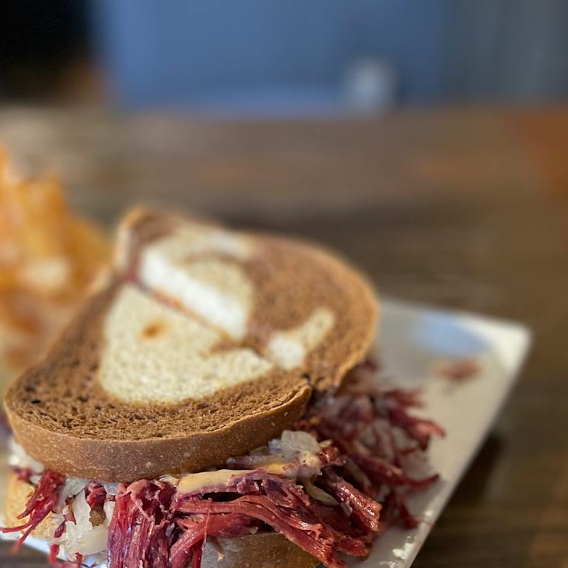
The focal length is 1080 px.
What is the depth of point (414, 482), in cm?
35.5
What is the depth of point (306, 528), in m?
0.316
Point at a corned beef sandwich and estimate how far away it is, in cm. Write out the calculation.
Pixel: (209, 425)
Endpoints: (56, 567), (361, 276)
Span in the image = sqrt((361 - 56)^2 + (567 - 276)^2) = 422 px
Real span: about 13.7 cm
Depth = focal length * real span / span in the image = 1080 * 13.7 / 422 = 35.1 cm
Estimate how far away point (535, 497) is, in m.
0.396
